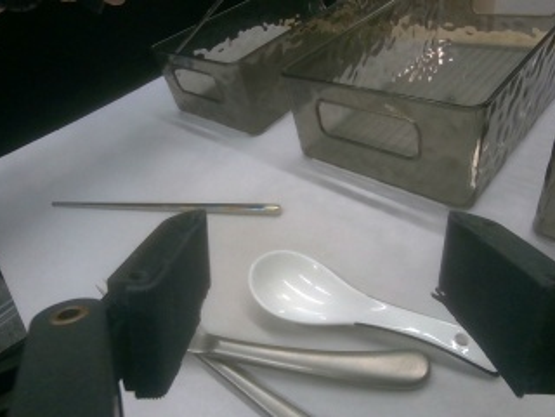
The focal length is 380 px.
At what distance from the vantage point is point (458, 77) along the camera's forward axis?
1.207ft

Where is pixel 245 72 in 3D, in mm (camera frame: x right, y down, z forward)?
(-28, -122, 339)

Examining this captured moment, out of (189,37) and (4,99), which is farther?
(4,99)

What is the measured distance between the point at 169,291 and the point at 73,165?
414mm

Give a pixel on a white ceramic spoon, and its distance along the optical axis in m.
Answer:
[311,291], 0.213 m

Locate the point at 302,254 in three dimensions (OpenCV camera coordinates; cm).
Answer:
(1.5, 2.8, 22.8)

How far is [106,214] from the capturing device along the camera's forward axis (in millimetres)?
341

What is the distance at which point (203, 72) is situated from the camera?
368 mm

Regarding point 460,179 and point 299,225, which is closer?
point 460,179

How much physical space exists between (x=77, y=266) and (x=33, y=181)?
18.2 cm

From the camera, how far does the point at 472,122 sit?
0.20m

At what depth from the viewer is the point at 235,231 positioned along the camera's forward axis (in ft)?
0.93

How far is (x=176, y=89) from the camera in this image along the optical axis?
1.436ft

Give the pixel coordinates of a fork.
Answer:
(314,364)

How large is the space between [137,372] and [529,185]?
26.7 cm

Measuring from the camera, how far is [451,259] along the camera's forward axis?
9.3 cm

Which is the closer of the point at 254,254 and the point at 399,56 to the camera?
the point at 254,254

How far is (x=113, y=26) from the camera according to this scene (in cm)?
79.3

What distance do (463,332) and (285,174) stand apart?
7.46 inches
